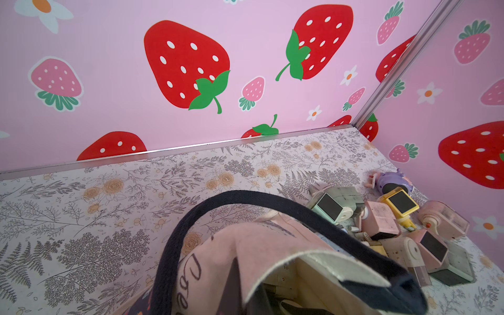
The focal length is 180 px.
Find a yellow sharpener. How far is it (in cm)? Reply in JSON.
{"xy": [403, 206], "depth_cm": 41.3}
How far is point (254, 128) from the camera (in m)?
0.557
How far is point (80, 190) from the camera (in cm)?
37.6
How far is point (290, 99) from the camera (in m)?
0.531
